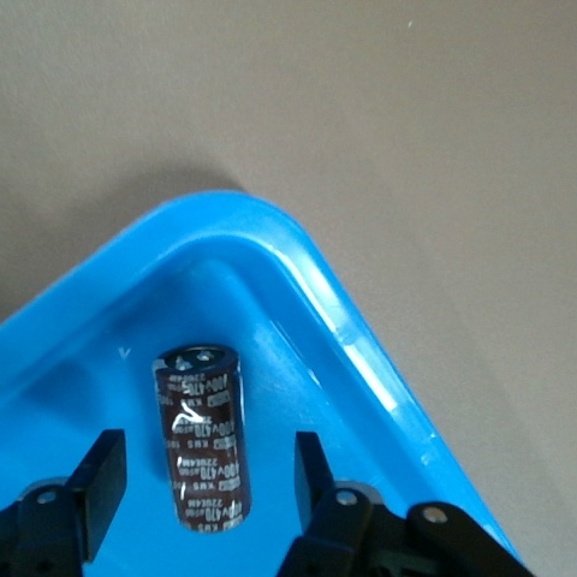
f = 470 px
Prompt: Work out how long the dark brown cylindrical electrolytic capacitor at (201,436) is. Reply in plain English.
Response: The longest visible dimension of the dark brown cylindrical electrolytic capacitor at (201,436) is 6.6 cm.

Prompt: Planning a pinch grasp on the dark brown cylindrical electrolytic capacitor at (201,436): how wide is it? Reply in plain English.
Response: To fit around the dark brown cylindrical electrolytic capacitor at (201,436), the fingers should spread 2.6 cm.

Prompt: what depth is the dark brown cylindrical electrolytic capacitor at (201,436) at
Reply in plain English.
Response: From the lens, the dark brown cylindrical electrolytic capacitor at (201,436) is about 15.5 cm away.

